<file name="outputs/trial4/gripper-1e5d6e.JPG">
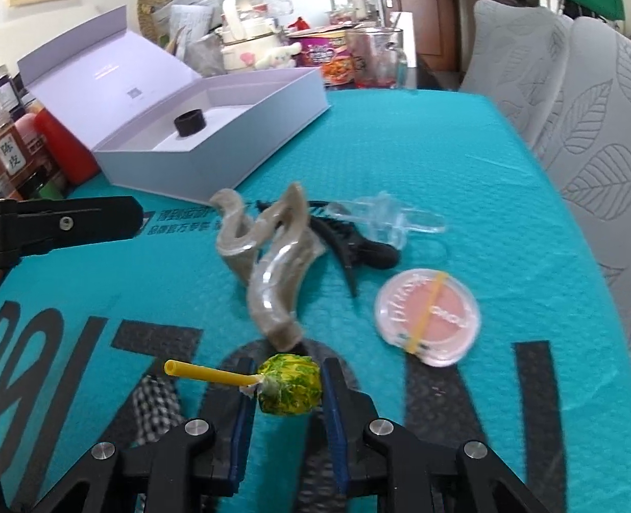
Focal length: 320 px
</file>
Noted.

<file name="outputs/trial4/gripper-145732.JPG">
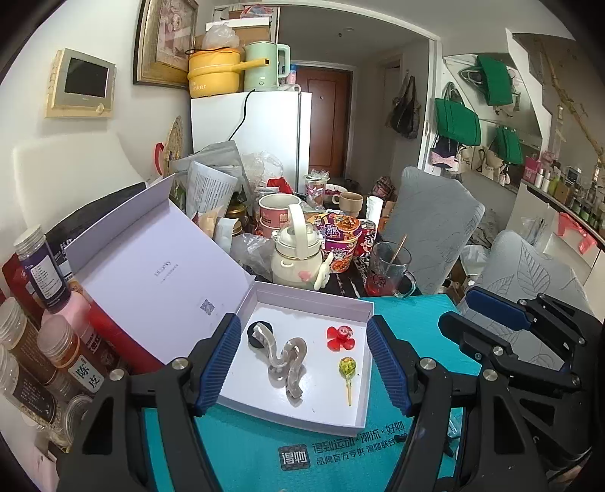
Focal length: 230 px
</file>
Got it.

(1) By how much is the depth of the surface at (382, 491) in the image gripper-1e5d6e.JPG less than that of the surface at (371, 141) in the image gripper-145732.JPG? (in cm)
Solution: 276.0cm
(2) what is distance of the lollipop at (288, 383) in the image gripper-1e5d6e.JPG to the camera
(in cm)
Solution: about 10.3cm
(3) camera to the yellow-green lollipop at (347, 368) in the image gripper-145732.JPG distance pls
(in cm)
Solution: about 31.6cm
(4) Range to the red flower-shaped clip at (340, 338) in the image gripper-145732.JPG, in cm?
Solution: about 37.1cm
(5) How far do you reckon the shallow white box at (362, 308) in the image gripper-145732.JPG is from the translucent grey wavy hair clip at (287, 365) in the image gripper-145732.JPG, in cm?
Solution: about 16.7cm
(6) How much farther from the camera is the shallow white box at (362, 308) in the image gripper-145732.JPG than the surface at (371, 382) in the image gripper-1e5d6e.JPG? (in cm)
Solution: 25.4cm
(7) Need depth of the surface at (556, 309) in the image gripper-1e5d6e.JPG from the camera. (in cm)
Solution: about 14.3cm
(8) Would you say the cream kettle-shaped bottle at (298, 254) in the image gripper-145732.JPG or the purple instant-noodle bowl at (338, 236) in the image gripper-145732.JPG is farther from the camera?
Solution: the purple instant-noodle bowl
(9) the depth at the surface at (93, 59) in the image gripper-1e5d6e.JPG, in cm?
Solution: about 34.6cm
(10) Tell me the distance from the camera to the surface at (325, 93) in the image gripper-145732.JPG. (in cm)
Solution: about 302.4cm
